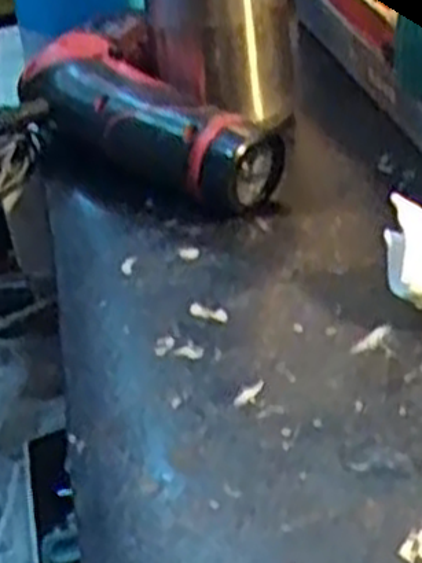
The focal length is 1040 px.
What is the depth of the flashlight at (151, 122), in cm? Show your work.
Edge pixels: (34, 56), (272, 195)
Physical span ≈ 12.3 cm
Span in the image = √((272 - 34)² + (195 - 56)²) = 276 px
Distance = focal length · physical span / span in the image = 1040 · 12.3 / 276 = 46.3 cm
